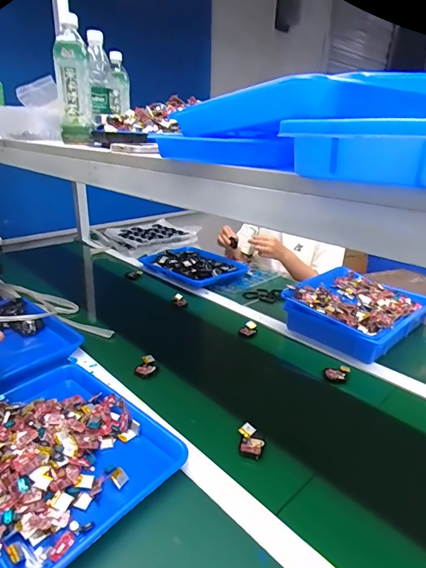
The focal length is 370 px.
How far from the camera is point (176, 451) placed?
1.700 ft

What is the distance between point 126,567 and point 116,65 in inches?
39.14

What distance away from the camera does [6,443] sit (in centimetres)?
51.7

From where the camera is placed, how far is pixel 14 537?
430 mm

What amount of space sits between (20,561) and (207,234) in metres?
1.583

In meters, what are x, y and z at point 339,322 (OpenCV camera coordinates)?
(0.271, 0.082, 0.802)

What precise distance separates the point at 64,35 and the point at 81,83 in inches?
3.20

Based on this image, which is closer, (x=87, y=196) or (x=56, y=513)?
(x=56, y=513)

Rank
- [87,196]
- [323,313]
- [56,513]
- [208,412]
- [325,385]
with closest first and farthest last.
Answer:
[56,513]
[208,412]
[325,385]
[323,313]
[87,196]

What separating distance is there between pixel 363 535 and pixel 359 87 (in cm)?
52.2

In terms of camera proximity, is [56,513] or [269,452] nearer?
[56,513]

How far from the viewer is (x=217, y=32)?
2.133 metres

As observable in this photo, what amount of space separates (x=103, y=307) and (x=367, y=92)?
1365 mm

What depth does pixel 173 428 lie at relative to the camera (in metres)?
0.595

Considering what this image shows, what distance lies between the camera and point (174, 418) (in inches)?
24.17

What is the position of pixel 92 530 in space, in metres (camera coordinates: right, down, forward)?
(-0.138, 0.282, 0.429)

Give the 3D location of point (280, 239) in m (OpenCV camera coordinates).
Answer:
(0.235, -0.156, 1.301)

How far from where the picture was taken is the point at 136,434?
58.4 centimetres

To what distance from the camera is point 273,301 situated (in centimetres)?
105.5

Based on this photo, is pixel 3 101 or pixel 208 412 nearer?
pixel 208 412

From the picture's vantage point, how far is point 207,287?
1.096m

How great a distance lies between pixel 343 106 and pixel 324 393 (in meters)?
0.522

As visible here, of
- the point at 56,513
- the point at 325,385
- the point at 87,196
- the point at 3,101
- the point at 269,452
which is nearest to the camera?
the point at 56,513
